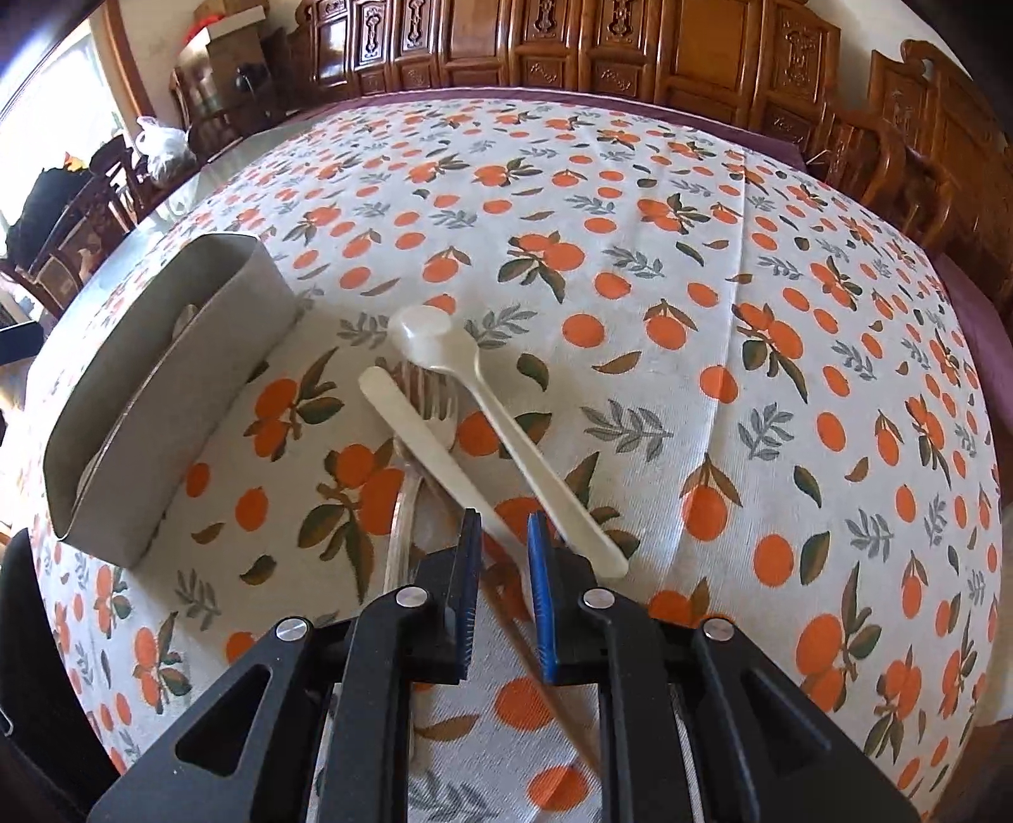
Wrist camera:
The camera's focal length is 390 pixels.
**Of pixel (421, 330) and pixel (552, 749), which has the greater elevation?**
Of pixel (421, 330) and pixel (552, 749), pixel (421, 330) is higher.

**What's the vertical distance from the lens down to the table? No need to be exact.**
The lens's height over the table is 0.14 m.

